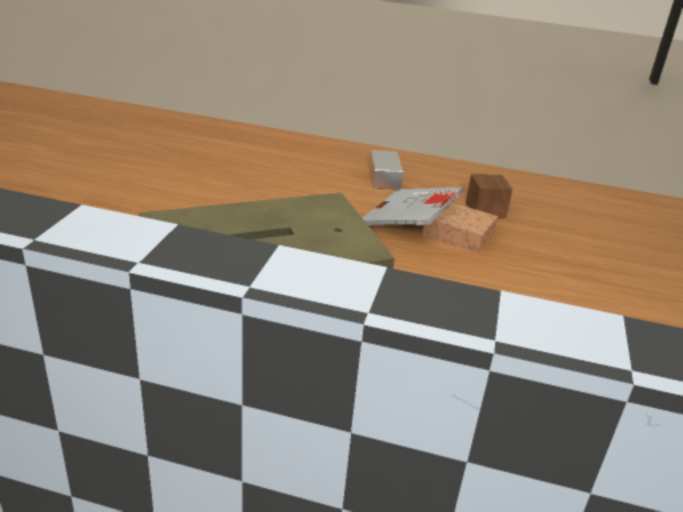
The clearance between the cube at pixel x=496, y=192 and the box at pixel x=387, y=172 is 7.3 cm.
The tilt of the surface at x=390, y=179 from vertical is 0°.
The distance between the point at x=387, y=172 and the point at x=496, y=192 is 12.3 cm.
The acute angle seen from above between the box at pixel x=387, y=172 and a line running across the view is 87°.
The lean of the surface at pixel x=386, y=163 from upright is 89°.
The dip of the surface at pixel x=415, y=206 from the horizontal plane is 19°.
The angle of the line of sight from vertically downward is 59°.
